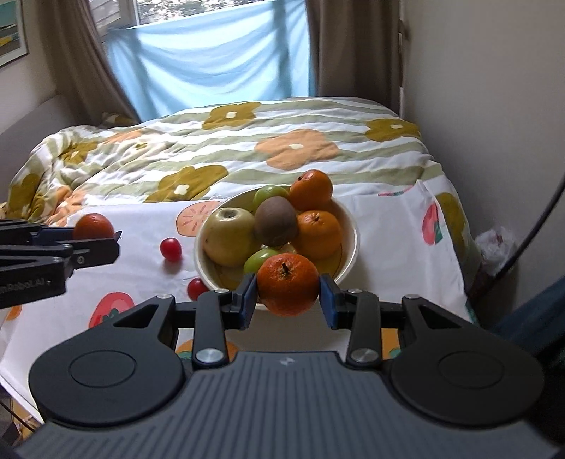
Let me know how far beyond the spot at 497,112 the spot at 146,41 sits along the viewing direction. In inches, please. Format: JSON
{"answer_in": 25.0}
Camera distance of the spot at 334,124 (inches)? Format: JSON
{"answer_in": 39.9}
How far is the bowl located at 348,226 from the table located at 384,226 (inches)? Format: JSON
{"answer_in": 2.8}
Find the distance between the spot at 227,63 and the spot at 334,124. In inches, please. Format: JSON
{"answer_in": 33.9}
What's the as-the-crow-flies distance from the spot at 180,106 to the spot at 146,41 (inches)? Format: JSON
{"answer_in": 21.0}
Which is closer to the camera if you compare the table located at 384,226 and the spot at 71,169? Format: JSON
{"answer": "table located at 384,226"}
